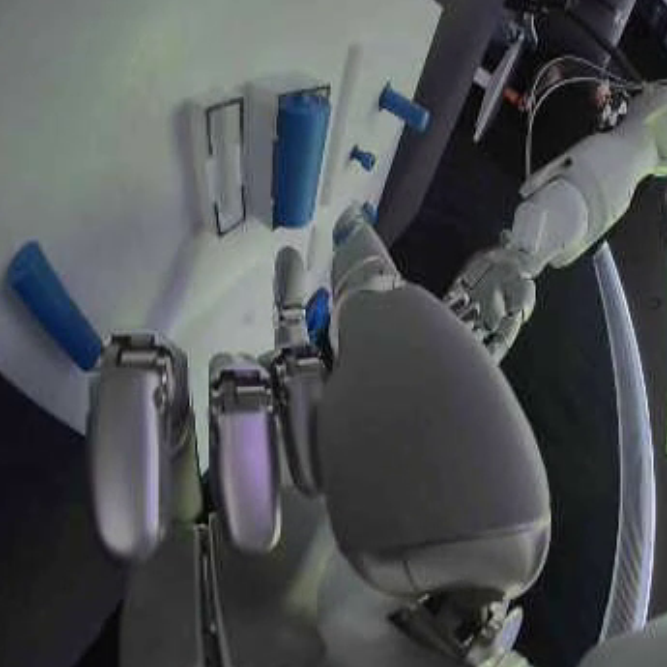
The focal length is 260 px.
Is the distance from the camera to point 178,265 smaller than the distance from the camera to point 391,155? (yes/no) Yes
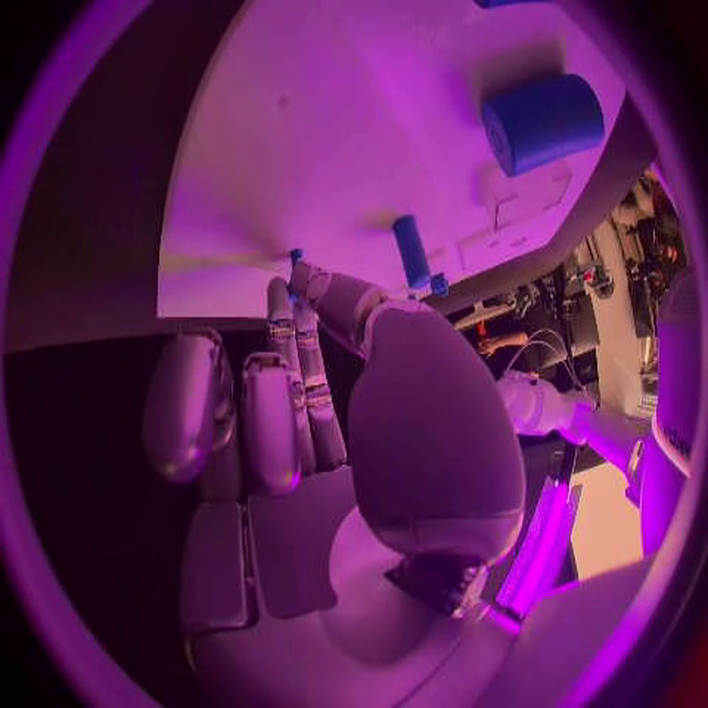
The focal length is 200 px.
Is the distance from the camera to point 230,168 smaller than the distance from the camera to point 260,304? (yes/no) Yes
